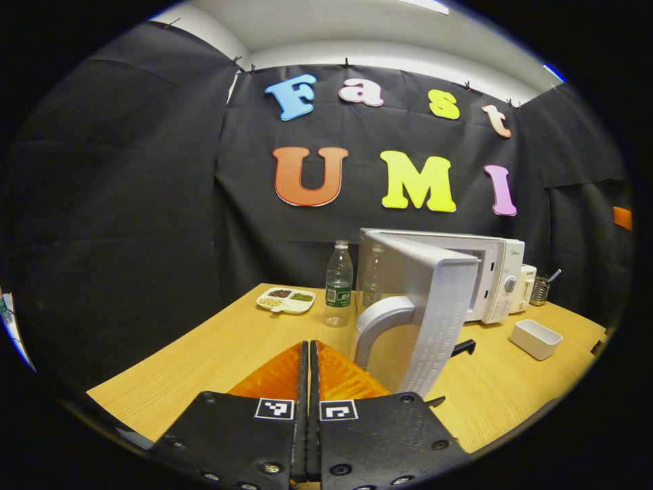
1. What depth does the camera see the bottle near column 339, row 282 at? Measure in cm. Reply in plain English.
The range from the camera to the bottle near column 339, row 282 is 46.1 cm.
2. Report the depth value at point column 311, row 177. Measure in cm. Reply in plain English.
Along the camera's viewing axis, point column 311, row 177 is 83.2 cm out.
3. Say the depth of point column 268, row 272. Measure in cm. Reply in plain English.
Measured from the camera, point column 268, row 272 is 85.0 cm away.
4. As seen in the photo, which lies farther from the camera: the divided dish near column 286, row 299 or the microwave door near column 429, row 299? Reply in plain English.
Seen from the camera, of the divided dish near column 286, row 299 and the microwave door near column 429, row 299 the further one is the divided dish.
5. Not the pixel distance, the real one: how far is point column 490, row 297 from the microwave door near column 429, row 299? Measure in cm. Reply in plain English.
The direct distance between point column 490, row 297 and the microwave door near column 429, row 299 works out to 47.1 cm.
